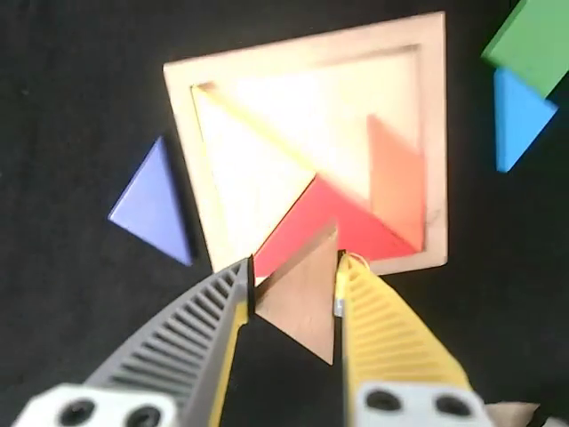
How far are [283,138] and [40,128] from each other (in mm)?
111

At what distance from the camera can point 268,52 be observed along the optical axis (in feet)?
0.57

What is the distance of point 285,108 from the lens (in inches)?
7.21

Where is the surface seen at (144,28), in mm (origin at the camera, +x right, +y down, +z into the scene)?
(-55, -76, 173)

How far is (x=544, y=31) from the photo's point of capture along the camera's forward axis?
0.572 feet

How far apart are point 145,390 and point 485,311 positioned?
0.21 metres

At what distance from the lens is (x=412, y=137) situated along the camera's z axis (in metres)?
0.19

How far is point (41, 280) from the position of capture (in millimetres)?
213

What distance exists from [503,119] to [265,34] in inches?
4.57

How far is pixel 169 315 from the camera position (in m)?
0.10

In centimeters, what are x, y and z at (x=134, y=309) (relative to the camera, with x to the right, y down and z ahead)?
(-7.6, 5.5, 22.0)

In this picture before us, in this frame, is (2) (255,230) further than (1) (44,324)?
No

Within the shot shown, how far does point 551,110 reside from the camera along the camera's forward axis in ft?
0.61

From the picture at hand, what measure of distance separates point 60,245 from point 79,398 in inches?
6.06

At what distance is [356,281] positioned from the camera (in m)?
0.12

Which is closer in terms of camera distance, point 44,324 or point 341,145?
point 341,145

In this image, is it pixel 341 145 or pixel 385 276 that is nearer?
pixel 341 145

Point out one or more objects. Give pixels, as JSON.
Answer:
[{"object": "brown wooden triangle", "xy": [302, 307]}]
